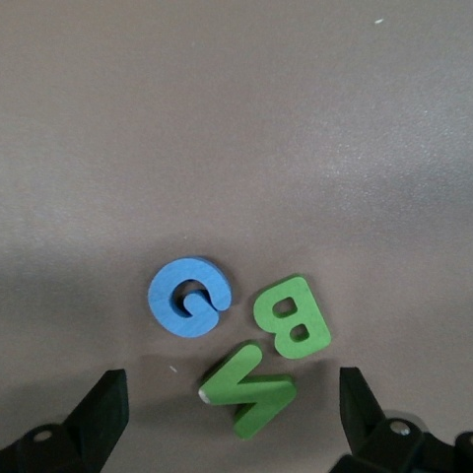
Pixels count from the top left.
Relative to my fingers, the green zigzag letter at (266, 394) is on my right.
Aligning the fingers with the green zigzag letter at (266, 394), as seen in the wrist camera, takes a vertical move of 0.002 m down.
